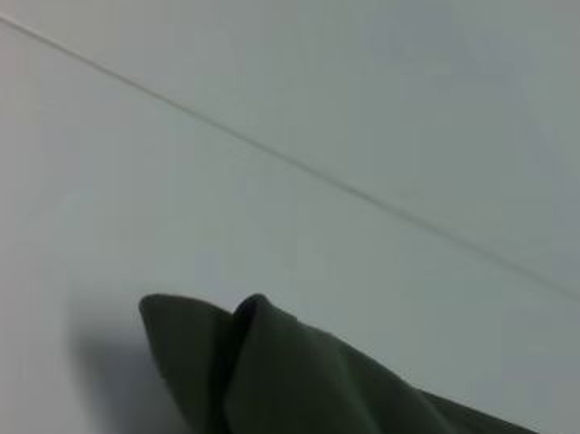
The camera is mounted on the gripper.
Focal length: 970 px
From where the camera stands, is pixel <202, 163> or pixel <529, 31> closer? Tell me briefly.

It looks like pixel <202, 163> is nearer.

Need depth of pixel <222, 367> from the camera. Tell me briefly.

Around 257 mm.

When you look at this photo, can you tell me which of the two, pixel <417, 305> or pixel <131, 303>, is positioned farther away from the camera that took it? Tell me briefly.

Looks like pixel <417, 305>.

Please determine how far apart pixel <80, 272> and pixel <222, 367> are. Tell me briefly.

Somewhere around 47 mm.

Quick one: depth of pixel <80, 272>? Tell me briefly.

Close to 264 mm.

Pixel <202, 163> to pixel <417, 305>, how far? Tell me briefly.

96 mm or so.

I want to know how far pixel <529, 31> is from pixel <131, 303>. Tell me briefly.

I'd say 470 mm.

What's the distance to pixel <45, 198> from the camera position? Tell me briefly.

I'd say 274 mm.

